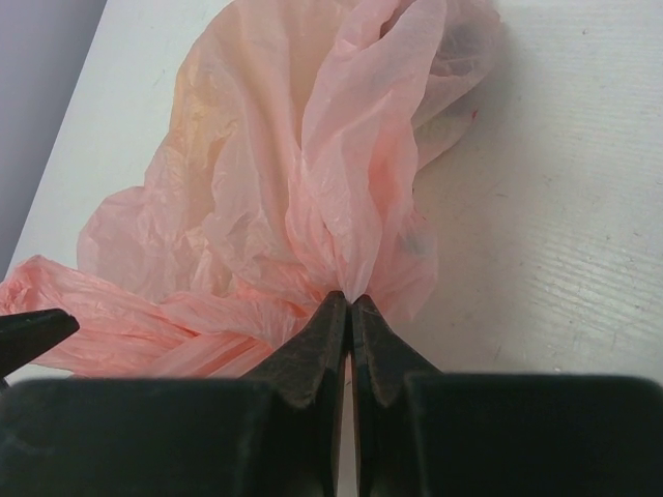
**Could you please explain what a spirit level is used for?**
A spirit level is used to check whether a surface is perfectly horizontal or vertical.

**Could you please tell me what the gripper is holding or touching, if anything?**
The gripper is pinching a thin, translucent pink plastic bag between its black fingertips.

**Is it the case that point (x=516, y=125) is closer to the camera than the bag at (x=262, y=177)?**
No

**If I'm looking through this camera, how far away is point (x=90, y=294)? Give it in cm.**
Roughly 20.6 centimeters

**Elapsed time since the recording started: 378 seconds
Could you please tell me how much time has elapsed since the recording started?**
378 seconds have elapsed since the recording started.

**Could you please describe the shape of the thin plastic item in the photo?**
Irregular, crumpled and gathered

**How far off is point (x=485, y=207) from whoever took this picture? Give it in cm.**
Roughly 24.7 centimeters

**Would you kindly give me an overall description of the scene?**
A crumpled, translucent pink plastic bag is gathered at the black gripper fingers at the bottom of the view. Behind it is a plain, pale grey-white surface. A darker grey area shows in the upper left corner, and a black pointed part sticks in from the left edge.

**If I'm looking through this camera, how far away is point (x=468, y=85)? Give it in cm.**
Roughly 22.3 centimeters

